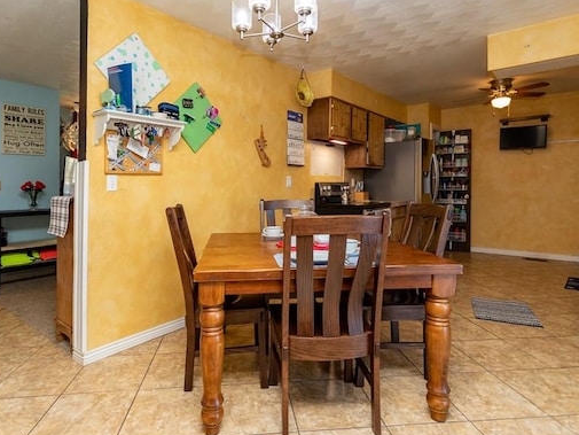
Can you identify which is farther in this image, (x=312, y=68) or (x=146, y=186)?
(x=312, y=68)

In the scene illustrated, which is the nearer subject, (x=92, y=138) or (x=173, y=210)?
(x=173, y=210)

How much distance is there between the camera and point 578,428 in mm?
1754

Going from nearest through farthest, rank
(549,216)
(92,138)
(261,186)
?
(92,138) → (261,186) → (549,216)

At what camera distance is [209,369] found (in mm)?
1584

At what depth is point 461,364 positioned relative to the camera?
2343 mm

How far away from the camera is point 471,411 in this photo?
1.86 meters

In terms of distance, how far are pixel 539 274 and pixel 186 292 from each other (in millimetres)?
4606

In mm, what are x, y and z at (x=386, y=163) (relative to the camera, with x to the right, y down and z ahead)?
(1435, -808, 5446)

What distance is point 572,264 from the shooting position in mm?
5314

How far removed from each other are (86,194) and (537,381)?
2.90m

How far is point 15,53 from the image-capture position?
3.17 m

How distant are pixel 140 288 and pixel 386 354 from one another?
1781 mm

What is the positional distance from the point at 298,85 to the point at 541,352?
3.09 meters

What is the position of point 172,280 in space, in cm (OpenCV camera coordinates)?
(-92, 49, 279)

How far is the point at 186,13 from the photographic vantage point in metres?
2.61

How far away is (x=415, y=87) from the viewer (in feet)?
16.1

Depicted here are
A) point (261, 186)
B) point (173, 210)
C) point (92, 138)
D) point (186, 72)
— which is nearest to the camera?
point (173, 210)

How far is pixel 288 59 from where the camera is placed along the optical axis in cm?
362

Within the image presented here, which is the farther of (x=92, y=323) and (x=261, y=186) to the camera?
(x=261, y=186)

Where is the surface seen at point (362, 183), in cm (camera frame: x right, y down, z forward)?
(111, -53, 561)

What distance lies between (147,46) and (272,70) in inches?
56.5

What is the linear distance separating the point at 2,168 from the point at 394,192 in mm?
5111
